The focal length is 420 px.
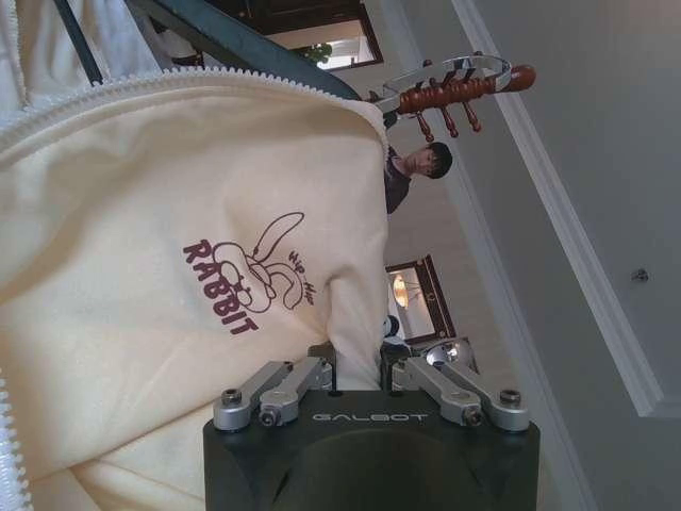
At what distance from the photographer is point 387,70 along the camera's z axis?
4564 mm

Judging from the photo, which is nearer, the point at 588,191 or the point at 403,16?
the point at 588,191

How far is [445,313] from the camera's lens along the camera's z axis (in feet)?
11.654

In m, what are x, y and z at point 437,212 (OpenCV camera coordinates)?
(0.976, -0.440, 3.963)

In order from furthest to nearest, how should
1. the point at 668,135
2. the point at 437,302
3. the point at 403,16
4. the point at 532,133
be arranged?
1. the point at 403,16
2. the point at 437,302
3. the point at 532,133
4. the point at 668,135

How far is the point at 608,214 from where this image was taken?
8.051 feet

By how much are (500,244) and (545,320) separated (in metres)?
0.776

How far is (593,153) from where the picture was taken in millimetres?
2462

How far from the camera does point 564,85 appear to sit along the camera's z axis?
2570 millimetres

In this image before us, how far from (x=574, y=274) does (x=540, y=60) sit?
143.8cm

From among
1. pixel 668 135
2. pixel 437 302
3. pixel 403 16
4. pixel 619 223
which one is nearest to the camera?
pixel 668 135

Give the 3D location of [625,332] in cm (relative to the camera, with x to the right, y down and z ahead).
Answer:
(175.0, 44.8, 248.6)

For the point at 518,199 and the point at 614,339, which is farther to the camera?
the point at 518,199

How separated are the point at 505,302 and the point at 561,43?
2048 mm

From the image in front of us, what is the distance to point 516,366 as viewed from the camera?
3.448 m

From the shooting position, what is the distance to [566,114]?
261.5cm

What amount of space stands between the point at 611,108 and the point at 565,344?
5.343 feet

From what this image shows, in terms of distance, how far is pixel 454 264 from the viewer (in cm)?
378.0

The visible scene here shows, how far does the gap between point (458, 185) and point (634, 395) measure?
2.304 meters

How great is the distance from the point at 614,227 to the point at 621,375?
2.905 ft

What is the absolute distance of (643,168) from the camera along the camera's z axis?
213.9 centimetres

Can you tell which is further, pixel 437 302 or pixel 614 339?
pixel 437 302

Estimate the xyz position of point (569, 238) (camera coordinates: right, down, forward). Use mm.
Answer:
(1553, -130, 2737)
